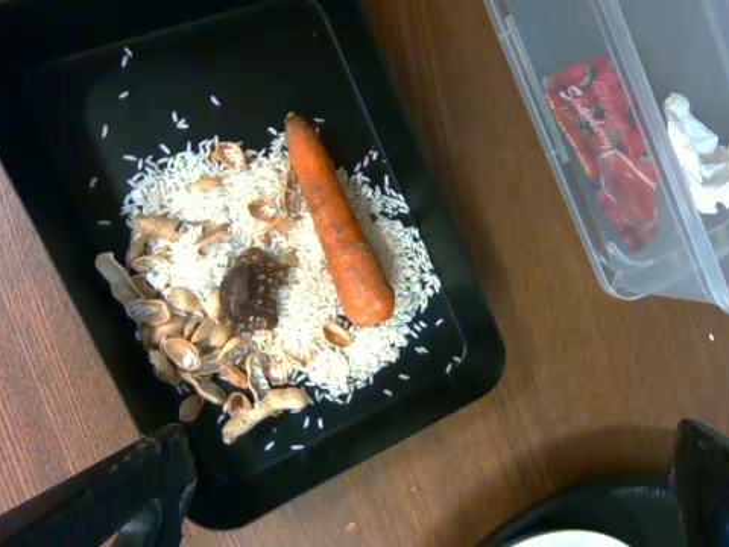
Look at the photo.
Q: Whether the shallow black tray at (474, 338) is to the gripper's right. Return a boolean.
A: True
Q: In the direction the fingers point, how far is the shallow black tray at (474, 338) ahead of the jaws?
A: 19.6 centimetres
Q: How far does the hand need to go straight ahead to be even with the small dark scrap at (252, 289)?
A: 16.9 centimetres
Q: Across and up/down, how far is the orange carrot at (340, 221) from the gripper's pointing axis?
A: Left: 5.2 centimetres / down: 2.1 centimetres
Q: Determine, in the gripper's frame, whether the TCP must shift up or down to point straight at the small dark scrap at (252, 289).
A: Down
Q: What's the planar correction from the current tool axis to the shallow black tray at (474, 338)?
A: Right: 2.5 centimetres / down: 10.3 centimetres
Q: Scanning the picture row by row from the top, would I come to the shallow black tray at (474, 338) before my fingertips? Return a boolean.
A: True
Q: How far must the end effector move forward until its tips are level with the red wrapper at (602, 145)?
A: 26.7 centimetres
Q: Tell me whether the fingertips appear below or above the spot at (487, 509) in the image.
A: Above
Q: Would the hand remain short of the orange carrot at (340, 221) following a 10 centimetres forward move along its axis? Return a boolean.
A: True
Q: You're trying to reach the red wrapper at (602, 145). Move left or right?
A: Right
